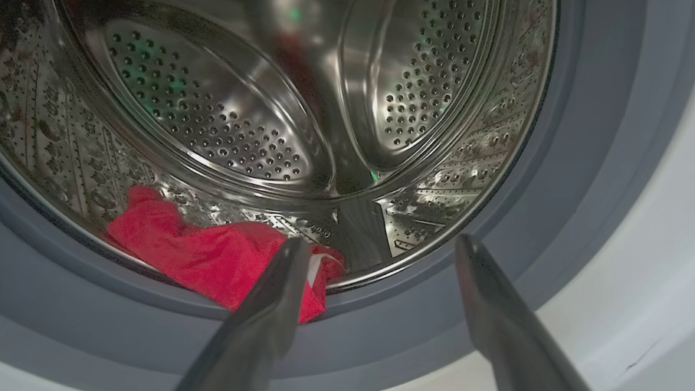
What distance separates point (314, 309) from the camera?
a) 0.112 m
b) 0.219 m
b)
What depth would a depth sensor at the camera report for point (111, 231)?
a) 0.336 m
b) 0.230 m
b)
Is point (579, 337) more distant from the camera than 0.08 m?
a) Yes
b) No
a)
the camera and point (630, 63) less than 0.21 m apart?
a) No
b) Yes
b)
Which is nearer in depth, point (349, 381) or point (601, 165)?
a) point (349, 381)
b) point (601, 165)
b)
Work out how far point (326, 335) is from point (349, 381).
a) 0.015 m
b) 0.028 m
b)
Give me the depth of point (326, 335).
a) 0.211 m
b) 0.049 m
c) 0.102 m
a)
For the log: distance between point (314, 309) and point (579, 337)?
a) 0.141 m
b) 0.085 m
a)
